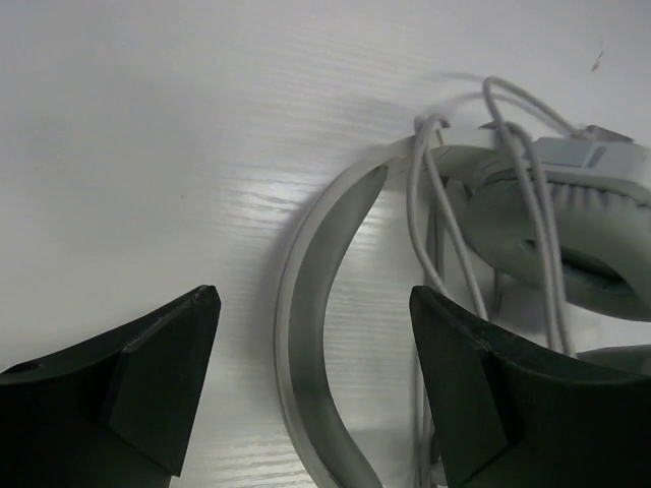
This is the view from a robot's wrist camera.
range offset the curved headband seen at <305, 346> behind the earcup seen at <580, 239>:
3.3 cm
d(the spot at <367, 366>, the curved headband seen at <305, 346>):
3.7 cm
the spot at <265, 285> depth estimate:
19.1 cm
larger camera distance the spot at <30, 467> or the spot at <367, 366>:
the spot at <367, 366>
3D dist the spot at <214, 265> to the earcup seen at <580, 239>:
15.5 cm
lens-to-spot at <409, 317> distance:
21.2 cm
